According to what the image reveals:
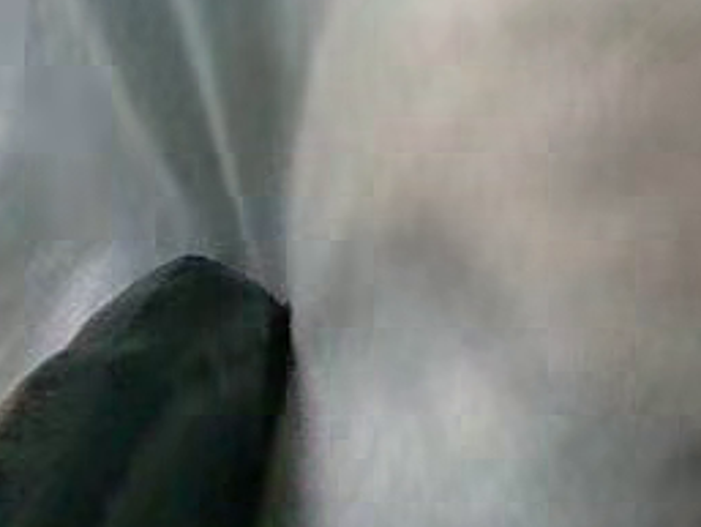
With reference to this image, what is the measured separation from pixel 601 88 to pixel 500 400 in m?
0.024

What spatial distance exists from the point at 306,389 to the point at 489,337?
0.055 feet

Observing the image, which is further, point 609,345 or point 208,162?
point 208,162

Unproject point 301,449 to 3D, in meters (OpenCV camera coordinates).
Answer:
(-0.004, 0.015, 0.089)

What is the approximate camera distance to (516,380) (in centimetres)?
7.9

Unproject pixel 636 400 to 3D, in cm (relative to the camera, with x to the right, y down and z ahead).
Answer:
(1.9, 0.9, 7.2)

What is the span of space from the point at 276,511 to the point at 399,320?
18 mm

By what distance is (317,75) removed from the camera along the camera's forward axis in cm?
8.4

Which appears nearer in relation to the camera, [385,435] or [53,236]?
[385,435]

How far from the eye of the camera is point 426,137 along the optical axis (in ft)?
0.258

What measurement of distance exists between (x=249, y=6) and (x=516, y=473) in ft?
0.129

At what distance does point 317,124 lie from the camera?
0.086 metres

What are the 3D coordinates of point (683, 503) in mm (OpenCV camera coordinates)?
(23, 16, 73)

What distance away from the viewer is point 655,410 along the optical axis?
0.235ft

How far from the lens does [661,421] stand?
7.2cm

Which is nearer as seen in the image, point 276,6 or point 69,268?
point 276,6

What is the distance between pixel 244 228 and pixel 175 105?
0.037 feet

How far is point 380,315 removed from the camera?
0.280 feet

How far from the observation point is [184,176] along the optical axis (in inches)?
3.75

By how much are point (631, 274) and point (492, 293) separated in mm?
11

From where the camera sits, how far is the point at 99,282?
104mm
